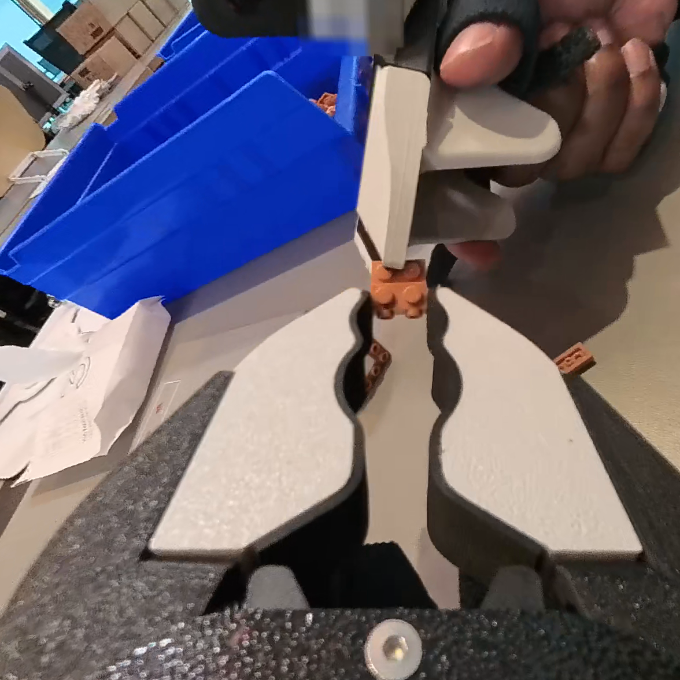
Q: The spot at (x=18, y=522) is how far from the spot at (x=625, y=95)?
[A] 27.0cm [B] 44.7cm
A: [B]
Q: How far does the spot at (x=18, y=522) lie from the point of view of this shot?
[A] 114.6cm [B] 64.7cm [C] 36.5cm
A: [C]
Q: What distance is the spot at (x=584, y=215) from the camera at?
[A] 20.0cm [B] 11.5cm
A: [A]
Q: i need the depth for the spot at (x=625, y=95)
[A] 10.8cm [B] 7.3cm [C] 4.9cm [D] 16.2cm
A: [D]
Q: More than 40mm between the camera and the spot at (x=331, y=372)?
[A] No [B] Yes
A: [B]
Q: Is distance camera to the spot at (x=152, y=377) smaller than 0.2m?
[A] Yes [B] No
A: [B]
